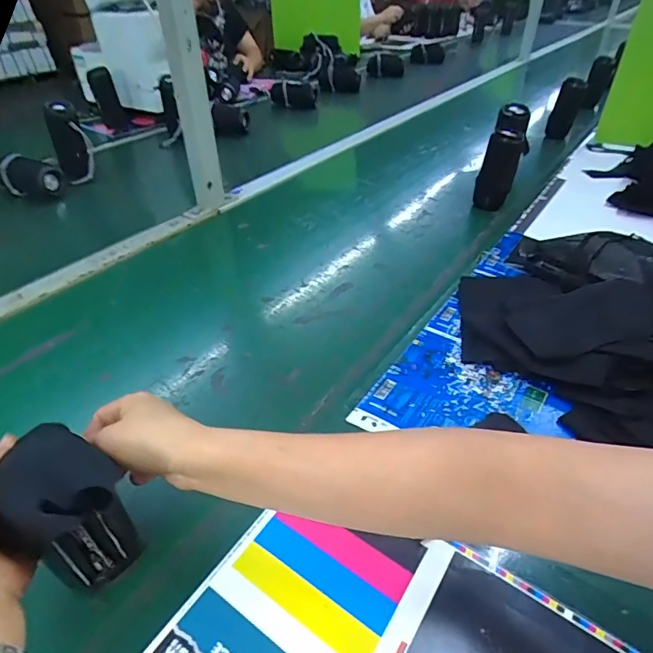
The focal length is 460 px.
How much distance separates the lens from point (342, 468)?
0.313m

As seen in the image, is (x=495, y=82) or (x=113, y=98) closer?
(x=113, y=98)

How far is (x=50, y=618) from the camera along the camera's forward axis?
0.353m

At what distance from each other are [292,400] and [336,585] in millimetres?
209

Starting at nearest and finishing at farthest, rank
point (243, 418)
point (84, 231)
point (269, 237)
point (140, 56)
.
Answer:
point (243, 418)
point (269, 237)
point (84, 231)
point (140, 56)

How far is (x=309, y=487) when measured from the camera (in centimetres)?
31.5

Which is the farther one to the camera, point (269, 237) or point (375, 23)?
point (375, 23)

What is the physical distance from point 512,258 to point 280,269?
0.385 meters

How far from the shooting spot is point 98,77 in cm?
112.7

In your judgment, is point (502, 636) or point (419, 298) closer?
point (502, 636)

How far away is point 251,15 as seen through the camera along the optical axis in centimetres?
243.6

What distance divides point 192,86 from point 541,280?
622 millimetres

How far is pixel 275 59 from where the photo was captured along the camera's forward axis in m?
1.577

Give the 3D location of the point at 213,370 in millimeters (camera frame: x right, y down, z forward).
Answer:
(-139, 55, 568)

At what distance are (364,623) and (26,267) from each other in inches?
39.39

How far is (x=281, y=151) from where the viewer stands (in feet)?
5.372

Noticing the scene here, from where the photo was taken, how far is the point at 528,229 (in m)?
0.810

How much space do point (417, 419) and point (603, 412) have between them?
194 mm

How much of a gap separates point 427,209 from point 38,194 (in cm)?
77.3

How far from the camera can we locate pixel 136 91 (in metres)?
1.191

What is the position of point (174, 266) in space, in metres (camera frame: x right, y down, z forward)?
(-0.254, -0.100, 0.772)

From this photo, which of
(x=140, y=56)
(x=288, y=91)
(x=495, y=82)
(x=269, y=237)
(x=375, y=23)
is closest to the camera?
(x=269, y=237)

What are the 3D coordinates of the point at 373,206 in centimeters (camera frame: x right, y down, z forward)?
(9.3, -23.8, 91.0)
